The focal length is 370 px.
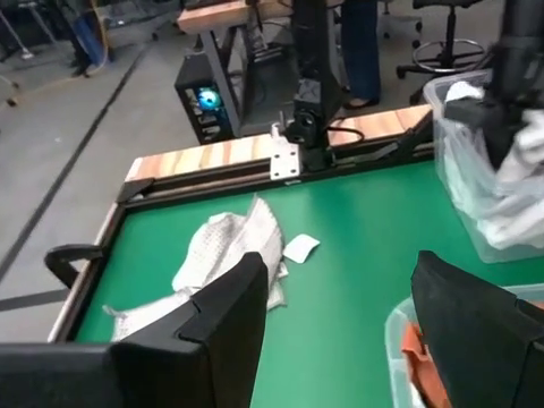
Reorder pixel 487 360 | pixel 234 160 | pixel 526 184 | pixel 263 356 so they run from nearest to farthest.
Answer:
pixel 487 360
pixel 526 184
pixel 263 356
pixel 234 160

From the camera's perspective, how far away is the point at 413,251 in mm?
493

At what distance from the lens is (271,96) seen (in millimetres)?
2341

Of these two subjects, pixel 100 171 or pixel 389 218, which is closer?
pixel 389 218

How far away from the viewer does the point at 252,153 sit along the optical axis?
0.765 m

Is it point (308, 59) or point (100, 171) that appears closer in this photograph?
point (308, 59)

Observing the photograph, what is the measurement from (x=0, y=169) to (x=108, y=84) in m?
1.399

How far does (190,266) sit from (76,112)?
3.610 metres

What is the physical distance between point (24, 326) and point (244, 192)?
5.317ft

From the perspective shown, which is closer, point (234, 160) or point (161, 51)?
point (234, 160)

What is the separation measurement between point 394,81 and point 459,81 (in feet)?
7.484

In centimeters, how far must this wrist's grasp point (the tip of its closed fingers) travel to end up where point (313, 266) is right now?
41.6

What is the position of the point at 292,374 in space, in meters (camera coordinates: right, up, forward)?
(0.024, -0.193, 0.411)

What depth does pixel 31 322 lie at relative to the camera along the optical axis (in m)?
1.763

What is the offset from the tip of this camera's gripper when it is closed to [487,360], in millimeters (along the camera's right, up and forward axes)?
(20, -9, -43)

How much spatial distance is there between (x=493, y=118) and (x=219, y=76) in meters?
1.835

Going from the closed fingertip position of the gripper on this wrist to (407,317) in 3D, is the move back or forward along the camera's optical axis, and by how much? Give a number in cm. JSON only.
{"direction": "forward", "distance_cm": 16.5}

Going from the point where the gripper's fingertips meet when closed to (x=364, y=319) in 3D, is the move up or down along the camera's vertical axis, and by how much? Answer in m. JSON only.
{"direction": "down", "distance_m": 0.121}

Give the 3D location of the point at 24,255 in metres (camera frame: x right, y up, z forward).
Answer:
(-1.372, -0.289, 2.153)

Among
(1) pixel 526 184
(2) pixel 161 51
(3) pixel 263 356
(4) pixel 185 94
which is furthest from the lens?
(2) pixel 161 51

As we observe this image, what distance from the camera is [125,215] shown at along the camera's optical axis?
0.702 m

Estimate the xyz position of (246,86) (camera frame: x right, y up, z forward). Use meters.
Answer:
(-0.167, 0.791, 2.508)

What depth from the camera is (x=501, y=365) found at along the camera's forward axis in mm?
61

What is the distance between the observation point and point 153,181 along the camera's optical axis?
2.452 feet

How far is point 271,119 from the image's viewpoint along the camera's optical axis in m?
2.128

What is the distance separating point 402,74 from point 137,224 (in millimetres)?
2368

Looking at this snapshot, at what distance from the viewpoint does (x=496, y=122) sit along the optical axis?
1.167 feet
